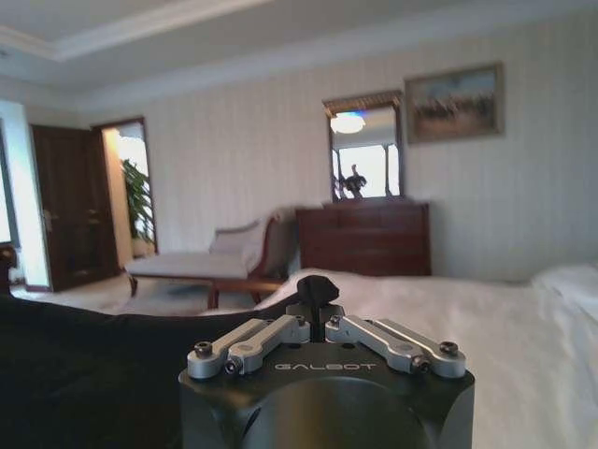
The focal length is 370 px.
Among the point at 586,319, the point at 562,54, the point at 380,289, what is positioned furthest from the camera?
the point at 562,54

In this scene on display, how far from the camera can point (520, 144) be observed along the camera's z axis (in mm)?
3032

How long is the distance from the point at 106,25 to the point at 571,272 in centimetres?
387.3

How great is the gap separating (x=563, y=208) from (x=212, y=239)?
11.301 ft

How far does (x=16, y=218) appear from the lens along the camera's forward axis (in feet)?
13.760

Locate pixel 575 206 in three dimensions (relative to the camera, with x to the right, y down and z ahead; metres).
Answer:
(2.291, -0.180, 2.943)

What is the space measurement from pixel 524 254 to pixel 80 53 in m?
4.455

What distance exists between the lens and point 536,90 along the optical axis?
2.946 m

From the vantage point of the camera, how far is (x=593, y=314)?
102.8 centimetres

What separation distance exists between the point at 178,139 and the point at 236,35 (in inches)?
58.40

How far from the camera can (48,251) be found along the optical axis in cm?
413.8

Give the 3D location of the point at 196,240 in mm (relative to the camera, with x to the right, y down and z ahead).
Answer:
(-1160, 151, 4368)

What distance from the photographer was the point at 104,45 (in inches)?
131.18

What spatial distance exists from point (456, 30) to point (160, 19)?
2533mm

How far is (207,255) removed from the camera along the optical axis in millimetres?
3931

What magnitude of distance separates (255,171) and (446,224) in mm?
2003

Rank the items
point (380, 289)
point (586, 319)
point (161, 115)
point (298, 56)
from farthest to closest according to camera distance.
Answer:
point (161, 115) → point (298, 56) → point (380, 289) → point (586, 319)

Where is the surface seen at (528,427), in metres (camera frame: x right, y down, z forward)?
(0.396, 0.337, 0.611)

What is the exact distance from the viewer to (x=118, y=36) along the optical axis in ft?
10.691

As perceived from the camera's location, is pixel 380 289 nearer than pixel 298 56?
Yes

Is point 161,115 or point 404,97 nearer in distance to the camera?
point 404,97

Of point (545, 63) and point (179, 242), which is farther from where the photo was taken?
point (179, 242)

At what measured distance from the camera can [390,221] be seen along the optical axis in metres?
3.040
